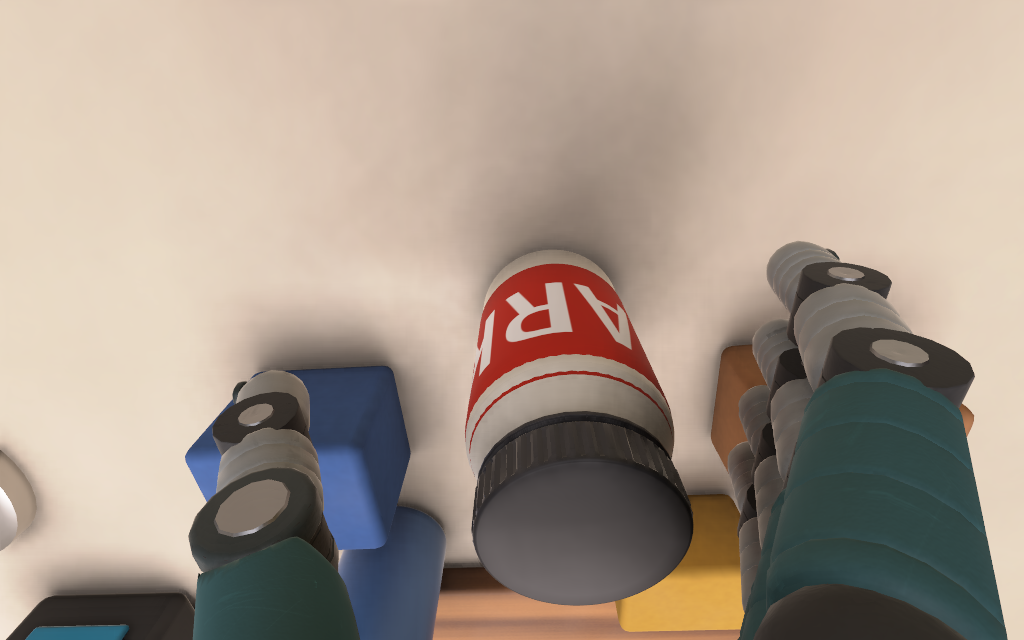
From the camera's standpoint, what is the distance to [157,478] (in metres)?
0.266

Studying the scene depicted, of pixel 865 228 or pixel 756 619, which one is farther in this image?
pixel 865 228

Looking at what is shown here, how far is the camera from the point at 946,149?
180mm

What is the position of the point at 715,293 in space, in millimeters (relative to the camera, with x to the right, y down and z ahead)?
(91, -12, 209)

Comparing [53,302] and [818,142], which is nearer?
[818,142]

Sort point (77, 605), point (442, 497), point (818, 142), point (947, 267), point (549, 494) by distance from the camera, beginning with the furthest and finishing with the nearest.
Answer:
point (77, 605), point (442, 497), point (947, 267), point (818, 142), point (549, 494)

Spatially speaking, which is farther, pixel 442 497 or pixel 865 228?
pixel 442 497

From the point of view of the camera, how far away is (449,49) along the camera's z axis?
0.166 m

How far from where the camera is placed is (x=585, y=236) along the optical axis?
19.8 centimetres

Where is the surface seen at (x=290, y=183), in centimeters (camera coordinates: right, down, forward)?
(-8.9, -5.5, 18.8)

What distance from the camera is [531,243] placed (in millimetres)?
199

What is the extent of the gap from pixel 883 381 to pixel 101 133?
25.3cm

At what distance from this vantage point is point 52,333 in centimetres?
22.2

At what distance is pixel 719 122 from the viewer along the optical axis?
6.95 inches

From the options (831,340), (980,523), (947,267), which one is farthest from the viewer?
(947,267)

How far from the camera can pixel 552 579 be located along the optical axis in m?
0.114

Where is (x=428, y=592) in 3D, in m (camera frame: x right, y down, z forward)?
(-0.043, 0.140, 0.241)

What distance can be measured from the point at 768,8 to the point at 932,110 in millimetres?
76

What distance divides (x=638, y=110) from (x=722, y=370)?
0.123 m

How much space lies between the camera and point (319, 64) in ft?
0.554

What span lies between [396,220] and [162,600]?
1.006ft

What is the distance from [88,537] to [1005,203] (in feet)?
1.663

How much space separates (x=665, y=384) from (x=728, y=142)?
0.114 meters
